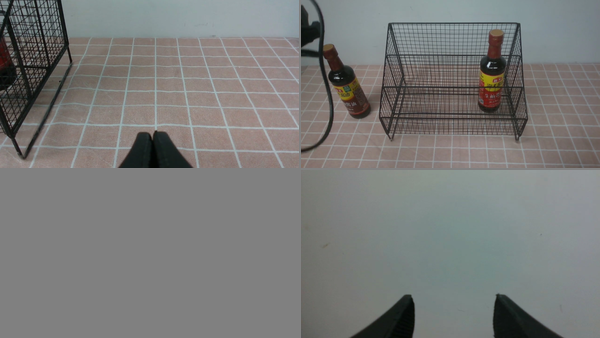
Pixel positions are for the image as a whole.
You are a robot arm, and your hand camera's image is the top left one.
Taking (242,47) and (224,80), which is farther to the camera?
(242,47)

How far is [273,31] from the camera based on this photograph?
1.997ft

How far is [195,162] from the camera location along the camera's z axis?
31.5 cm

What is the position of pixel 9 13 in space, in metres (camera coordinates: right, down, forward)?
(-0.152, -0.077, 0.275)

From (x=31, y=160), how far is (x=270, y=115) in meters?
0.338

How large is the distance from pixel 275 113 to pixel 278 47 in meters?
0.231

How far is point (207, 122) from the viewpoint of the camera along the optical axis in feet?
1.221

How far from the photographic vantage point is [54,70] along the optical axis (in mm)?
485

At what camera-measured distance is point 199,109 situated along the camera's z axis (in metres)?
0.396

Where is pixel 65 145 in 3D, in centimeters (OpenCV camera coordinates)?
(-11.1, 8.2, 33.7)

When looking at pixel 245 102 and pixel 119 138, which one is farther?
pixel 245 102

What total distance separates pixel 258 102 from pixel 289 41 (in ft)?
0.855

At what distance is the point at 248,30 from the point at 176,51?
19.0 cm

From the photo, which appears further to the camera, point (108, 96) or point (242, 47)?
point (242, 47)

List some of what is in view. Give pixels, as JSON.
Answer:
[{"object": "rack", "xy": [35, 35]}]

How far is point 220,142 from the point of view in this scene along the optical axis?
1.121 feet

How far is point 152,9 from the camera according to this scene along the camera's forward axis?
579mm

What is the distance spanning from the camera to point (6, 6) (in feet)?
1.800
